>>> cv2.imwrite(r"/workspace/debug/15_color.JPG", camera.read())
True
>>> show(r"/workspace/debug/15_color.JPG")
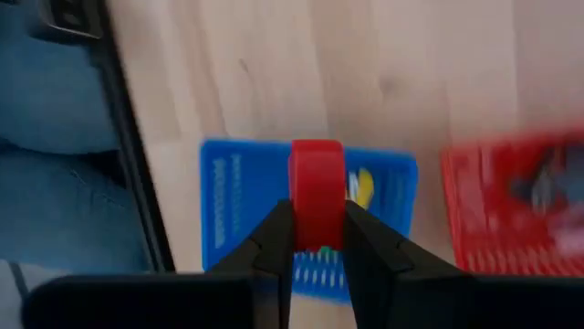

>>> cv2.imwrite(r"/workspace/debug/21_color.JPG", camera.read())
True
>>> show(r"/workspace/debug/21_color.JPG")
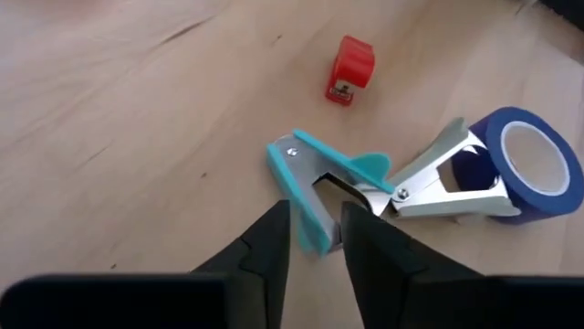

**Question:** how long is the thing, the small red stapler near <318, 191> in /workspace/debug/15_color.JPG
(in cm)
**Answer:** 4

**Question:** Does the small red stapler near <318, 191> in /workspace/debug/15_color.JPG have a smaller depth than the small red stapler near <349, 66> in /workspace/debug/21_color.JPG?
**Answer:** Yes.

